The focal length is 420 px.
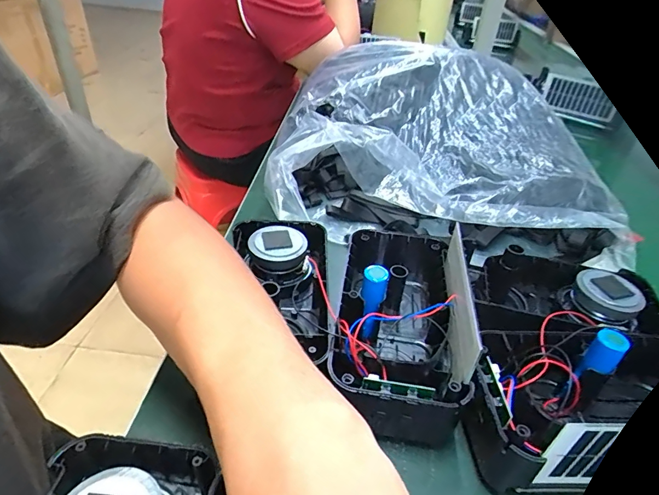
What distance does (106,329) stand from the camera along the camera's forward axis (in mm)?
1243

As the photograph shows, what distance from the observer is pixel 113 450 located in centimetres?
24.2

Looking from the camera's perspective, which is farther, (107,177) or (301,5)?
(301,5)

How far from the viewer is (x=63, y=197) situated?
0.221 metres

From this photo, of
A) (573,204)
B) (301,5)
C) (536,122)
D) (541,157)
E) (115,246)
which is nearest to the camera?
(115,246)

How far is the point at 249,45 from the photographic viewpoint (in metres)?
0.817

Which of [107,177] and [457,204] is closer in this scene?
[107,177]

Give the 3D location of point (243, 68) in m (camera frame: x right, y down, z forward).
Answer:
(-0.177, -0.369, 0.862)

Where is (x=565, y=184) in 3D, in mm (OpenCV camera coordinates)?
(280, -74, 495)

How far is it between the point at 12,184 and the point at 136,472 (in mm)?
161

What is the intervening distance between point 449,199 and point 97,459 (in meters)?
0.425

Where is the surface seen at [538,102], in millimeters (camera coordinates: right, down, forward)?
(313, -216, 623)

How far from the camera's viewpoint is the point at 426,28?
103.9cm

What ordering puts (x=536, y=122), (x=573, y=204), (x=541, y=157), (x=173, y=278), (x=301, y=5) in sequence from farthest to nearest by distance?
(x=301, y=5), (x=536, y=122), (x=541, y=157), (x=573, y=204), (x=173, y=278)

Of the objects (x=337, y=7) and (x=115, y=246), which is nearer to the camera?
(x=115, y=246)

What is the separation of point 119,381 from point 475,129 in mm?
1144

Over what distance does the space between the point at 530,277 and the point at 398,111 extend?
0.333 metres

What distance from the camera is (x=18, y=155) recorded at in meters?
0.206

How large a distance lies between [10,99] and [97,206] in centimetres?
6.2

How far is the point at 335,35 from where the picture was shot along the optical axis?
2.798ft

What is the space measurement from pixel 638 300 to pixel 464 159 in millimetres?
291

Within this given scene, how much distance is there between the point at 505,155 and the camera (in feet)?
1.814

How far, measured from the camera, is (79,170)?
220 mm
